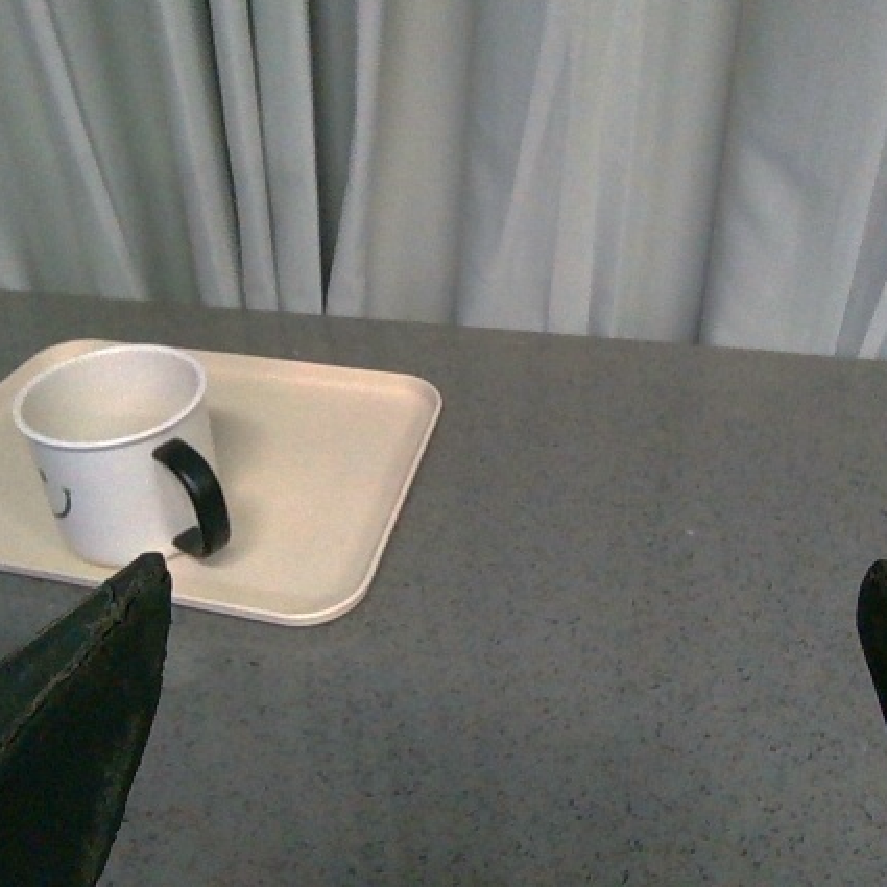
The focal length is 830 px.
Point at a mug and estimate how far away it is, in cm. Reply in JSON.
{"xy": [115, 506], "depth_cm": 41.6}
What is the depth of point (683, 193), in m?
0.605
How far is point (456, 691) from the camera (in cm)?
37.5
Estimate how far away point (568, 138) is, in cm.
55.7
